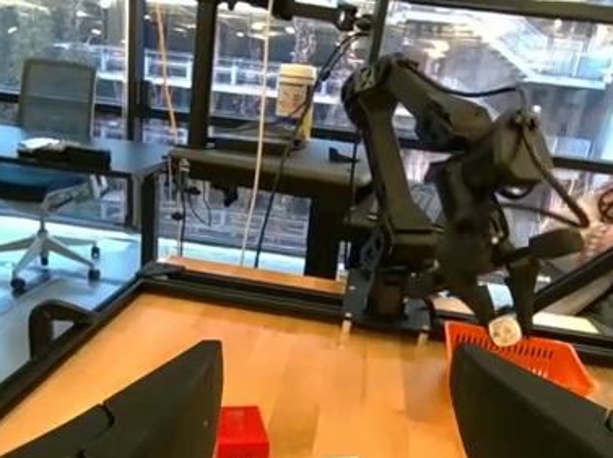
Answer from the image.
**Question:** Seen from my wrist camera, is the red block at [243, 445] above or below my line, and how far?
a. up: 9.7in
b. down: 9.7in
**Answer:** b

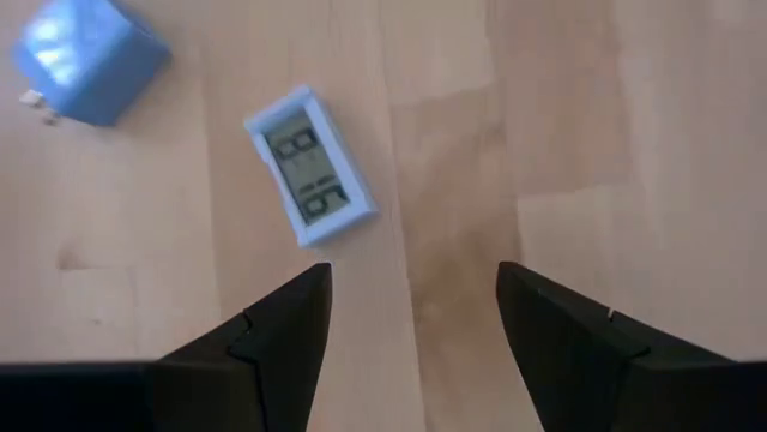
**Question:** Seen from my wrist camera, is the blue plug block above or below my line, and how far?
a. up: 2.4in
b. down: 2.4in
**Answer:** a

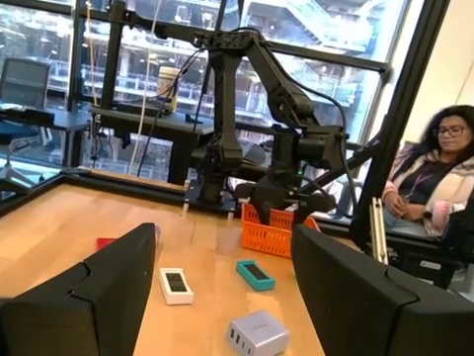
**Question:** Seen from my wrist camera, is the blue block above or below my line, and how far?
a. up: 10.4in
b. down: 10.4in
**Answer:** b

